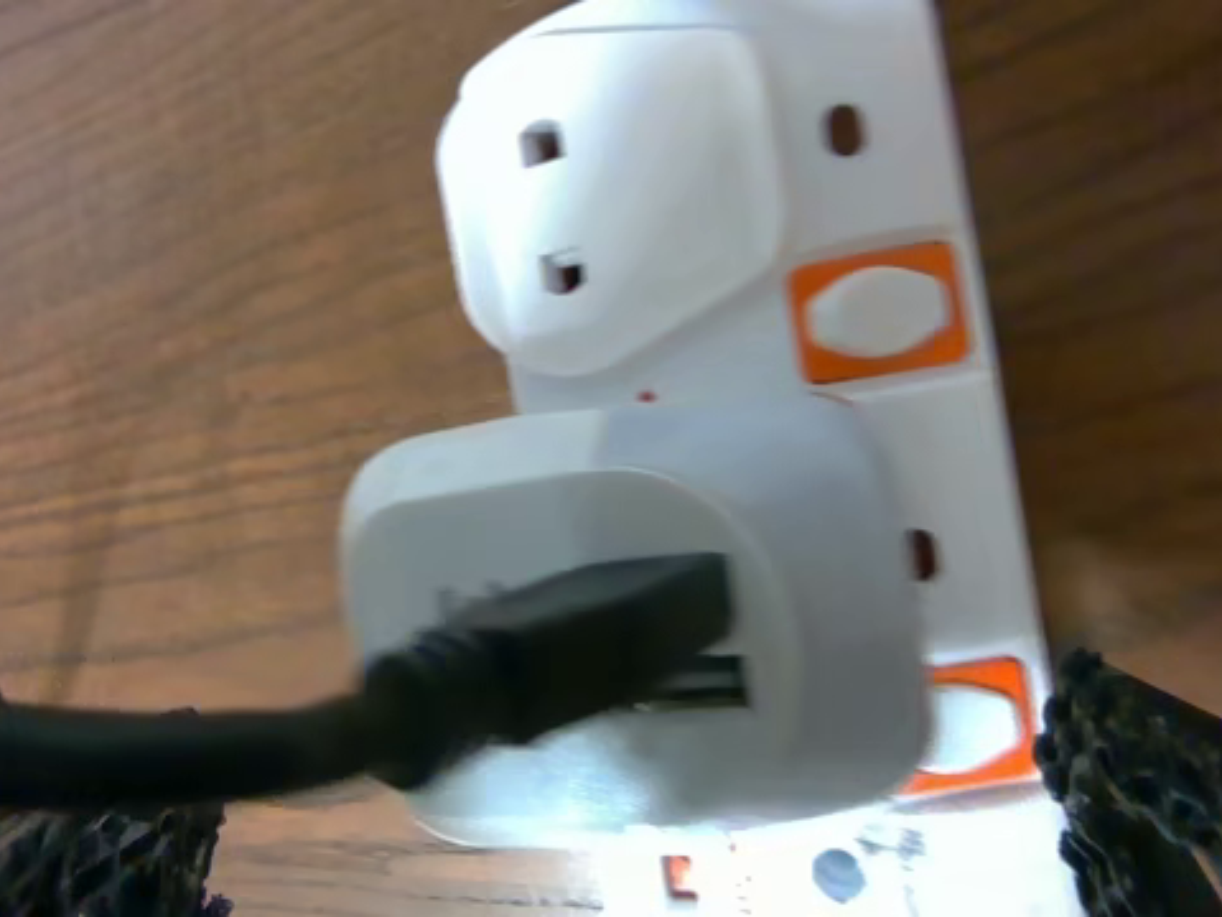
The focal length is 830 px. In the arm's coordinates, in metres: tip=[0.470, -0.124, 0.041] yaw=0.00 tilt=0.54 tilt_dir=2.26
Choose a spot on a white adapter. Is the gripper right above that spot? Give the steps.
White adapter: at (502, 500)
Where the gripper would land: (598, 758)
Gap right in the image ≈ -0.006 m
Gap up in the image ≈ 0.030 m
Image right, in the arm's axes = (cos(yaw), sin(yaw)) = (cos(0.00), sin(0.00)) = (1.000, 0.000)
Image up, in the arm's axes = (-sin(yaw), cos(yaw)) = (0.000, 1.000)
Move = gap right · image right + gap up · image up = -0.006 · (1.000, 0.000) + 0.030 · (0.000, 1.000) = (-0.006, 0.030) m
Target = tip + move = (0.470, -0.124) + (-0.006, 0.030) = (0.464, -0.094) m
Length of the move = √((-0.006)² + 0.030²) = 0.031 m
Lined up (within 0.02 m)? 0.031 ≥ 0.02, so no
